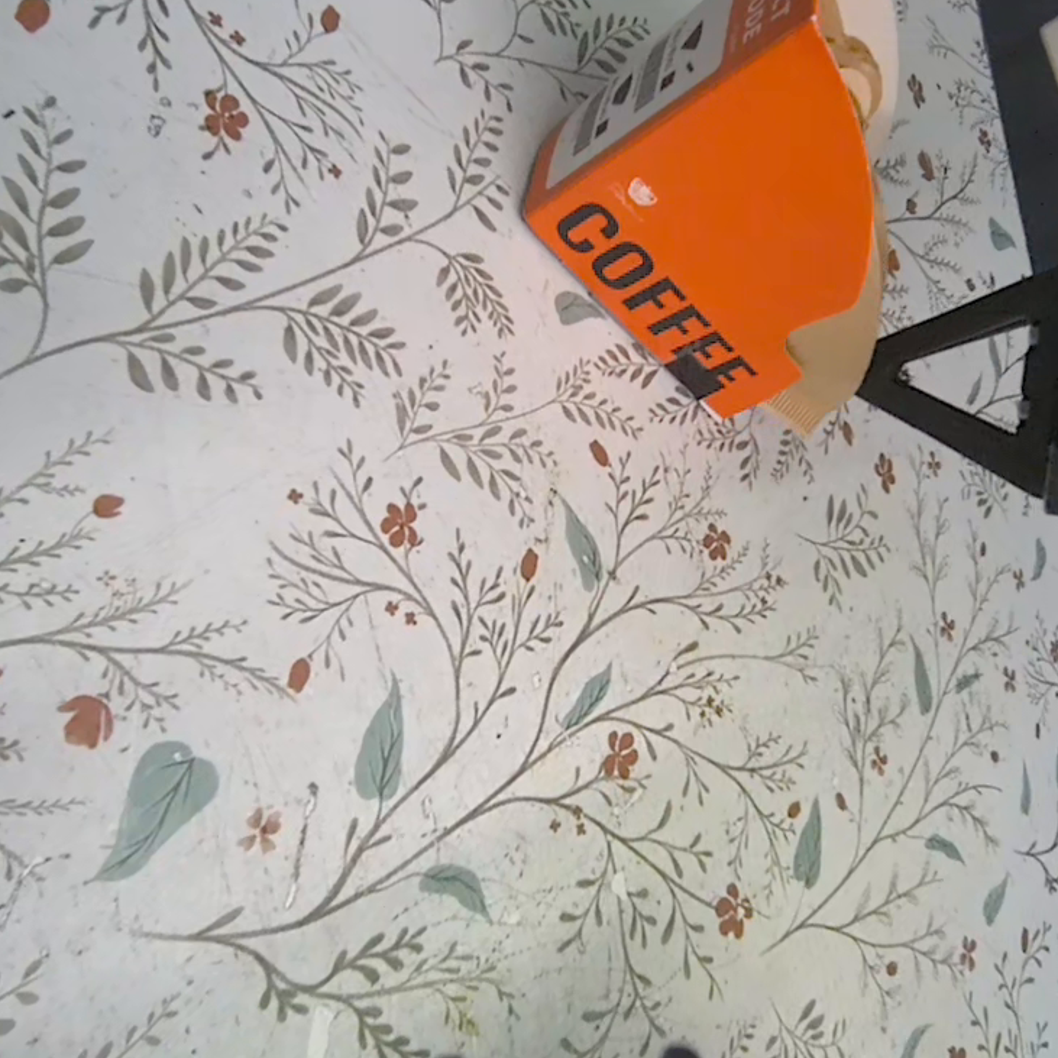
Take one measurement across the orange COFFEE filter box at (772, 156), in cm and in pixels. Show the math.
Physical size ≈ 9.7 cm
Opposite edges: (660, 33), (882, 277)
Size in pixels = √((882 - 660)² + (277 - 33)²) = 330 px
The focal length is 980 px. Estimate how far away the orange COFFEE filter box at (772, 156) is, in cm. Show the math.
Depth = focal length × physical size / size in pixels = 980 × 9.7 / 330 = 28.8 cm
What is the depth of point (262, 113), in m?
0.272
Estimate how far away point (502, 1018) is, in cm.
28.4
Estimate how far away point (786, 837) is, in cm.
37.6
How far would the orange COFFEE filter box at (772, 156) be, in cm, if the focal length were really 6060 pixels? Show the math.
Depth = focal length × physical size / size in pixels = 6060 × 9.7 / 330 = 178.1 cm
